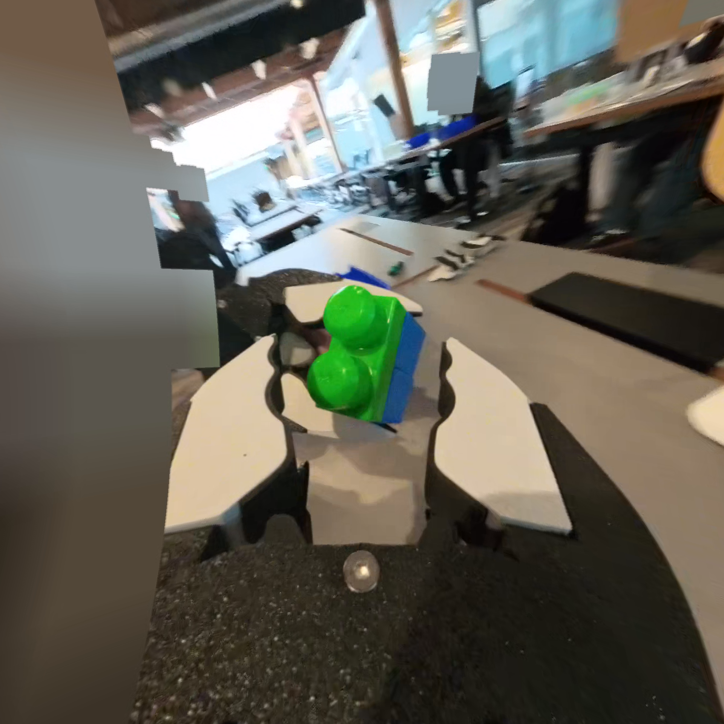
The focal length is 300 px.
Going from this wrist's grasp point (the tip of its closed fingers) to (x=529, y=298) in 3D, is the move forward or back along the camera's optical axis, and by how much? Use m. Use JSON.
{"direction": "forward", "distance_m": 0.367}

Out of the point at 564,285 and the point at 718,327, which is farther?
the point at 564,285

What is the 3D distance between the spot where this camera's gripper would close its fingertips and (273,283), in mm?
103

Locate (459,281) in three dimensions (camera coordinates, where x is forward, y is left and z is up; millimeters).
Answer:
(644, -207, 171)

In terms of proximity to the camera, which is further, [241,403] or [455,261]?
[455,261]

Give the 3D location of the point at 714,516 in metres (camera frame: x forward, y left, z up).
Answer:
(0.215, -0.250, -0.109)

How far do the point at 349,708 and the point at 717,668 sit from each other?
0.268 meters

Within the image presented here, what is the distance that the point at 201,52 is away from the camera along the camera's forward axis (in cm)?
370.4

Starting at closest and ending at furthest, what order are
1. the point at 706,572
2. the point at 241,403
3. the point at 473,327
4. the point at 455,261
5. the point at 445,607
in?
1. the point at 445,607
2. the point at 241,403
3. the point at 706,572
4. the point at 473,327
5. the point at 455,261

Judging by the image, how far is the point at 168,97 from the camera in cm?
385.4

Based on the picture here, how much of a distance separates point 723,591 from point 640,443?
11.1 centimetres

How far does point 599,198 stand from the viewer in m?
2.164

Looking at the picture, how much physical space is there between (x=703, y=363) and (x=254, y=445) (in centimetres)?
44.4

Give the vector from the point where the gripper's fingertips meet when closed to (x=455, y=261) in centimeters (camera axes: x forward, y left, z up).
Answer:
(52.4, -20.5, 21.0)

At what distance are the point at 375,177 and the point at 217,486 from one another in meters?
5.589

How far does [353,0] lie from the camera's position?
154.57 inches

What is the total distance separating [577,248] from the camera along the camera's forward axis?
6.443 ft

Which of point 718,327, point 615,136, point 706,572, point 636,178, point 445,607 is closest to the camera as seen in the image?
point 445,607

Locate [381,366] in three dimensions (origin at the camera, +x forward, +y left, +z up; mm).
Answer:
(143, -9, -2)

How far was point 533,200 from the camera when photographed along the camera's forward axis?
3064 millimetres

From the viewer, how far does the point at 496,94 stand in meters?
3.171

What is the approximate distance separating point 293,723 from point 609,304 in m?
0.541

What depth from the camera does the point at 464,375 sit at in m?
0.100

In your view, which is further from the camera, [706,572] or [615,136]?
[615,136]

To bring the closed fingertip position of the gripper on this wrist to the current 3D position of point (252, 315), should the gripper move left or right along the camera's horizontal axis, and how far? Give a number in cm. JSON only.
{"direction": "left", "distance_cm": 7.6}

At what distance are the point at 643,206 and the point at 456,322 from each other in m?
1.847

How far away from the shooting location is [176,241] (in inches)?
53.29
